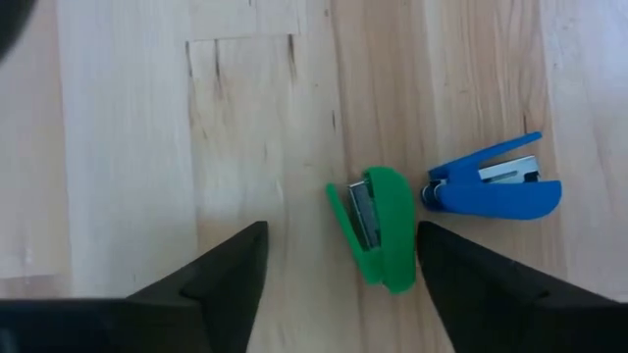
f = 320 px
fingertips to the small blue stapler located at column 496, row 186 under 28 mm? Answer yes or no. no
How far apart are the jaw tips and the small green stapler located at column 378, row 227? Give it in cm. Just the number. 1.5
